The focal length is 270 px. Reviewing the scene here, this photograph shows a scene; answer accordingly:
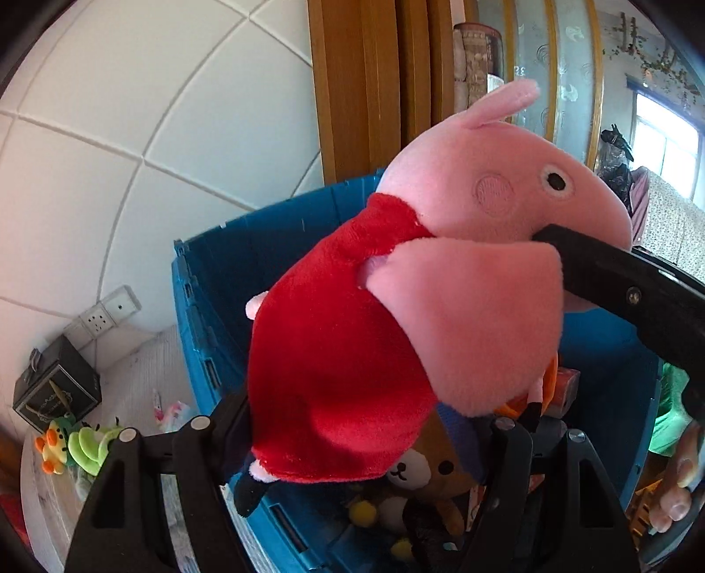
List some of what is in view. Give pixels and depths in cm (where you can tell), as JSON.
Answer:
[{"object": "yellow duck toy", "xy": [55, 445]}, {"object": "open blue bin", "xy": [207, 318]}, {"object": "black box", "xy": [57, 388]}, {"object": "white socket", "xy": [101, 313]}, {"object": "pale ribbed tabletop", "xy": [137, 375], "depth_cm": 49.3}]

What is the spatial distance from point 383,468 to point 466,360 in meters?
0.06

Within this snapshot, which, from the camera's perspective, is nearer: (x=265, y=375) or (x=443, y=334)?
(x=443, y=334)

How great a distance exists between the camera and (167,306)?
0.61 m

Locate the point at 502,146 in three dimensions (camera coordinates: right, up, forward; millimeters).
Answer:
(51, 51, 70)

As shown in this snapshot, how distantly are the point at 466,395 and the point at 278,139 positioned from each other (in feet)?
2.31

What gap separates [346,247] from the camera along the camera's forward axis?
84 millimetres

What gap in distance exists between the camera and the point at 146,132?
1.210 ft

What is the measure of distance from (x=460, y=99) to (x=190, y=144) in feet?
2.85

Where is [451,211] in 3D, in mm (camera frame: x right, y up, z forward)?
(32, 27, 78)

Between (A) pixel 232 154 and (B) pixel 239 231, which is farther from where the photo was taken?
(A) pixel 232 154

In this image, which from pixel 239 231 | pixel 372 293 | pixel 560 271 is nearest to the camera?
pixel 560 271

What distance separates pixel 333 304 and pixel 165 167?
0.61m

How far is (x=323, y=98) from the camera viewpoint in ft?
1.66

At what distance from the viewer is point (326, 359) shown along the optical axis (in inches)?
3.33

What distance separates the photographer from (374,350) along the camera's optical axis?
82 mm

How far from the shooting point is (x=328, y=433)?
0.09 meters

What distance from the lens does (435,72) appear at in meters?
0.57
